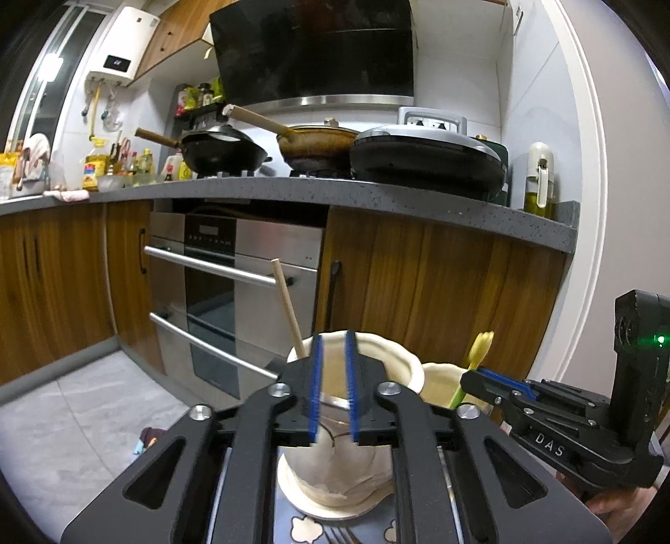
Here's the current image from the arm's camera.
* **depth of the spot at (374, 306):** 446 mm
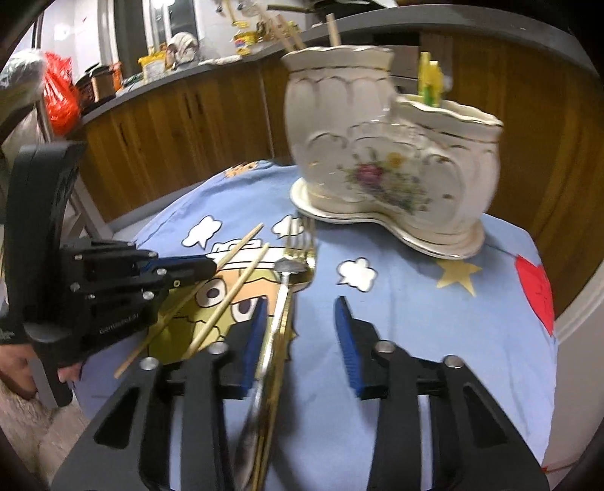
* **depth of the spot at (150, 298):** 108 mm
